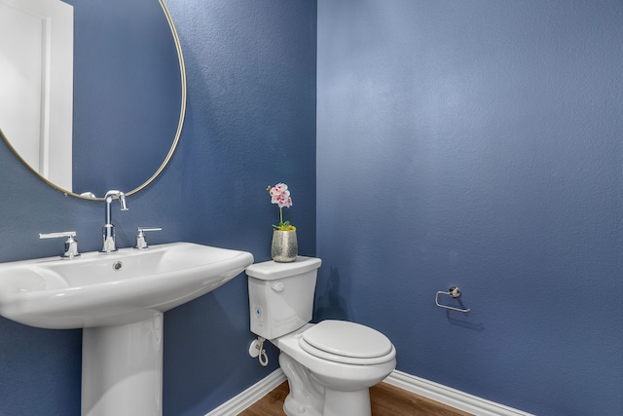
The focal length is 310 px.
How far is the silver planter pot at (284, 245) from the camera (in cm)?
162.0
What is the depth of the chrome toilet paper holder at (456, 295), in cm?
157.4
